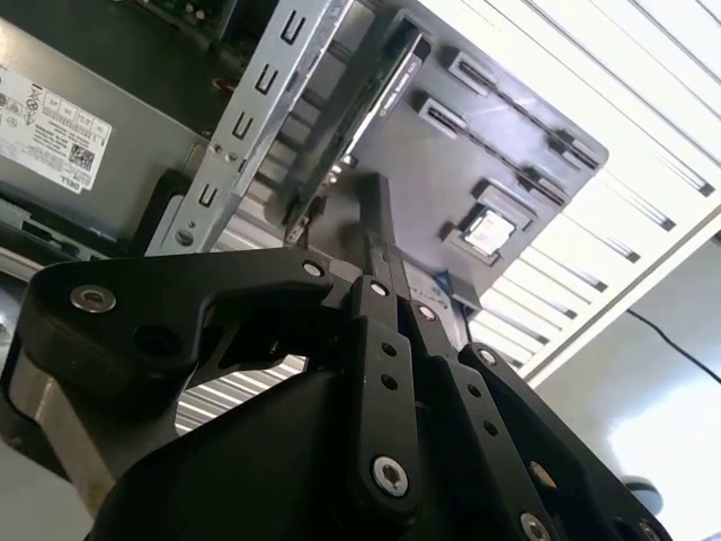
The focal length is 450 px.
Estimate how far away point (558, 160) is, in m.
0.36
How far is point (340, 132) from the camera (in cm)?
29.8
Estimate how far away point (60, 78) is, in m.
0.19
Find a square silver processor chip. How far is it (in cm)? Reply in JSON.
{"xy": [489, 231], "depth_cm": 37.9}
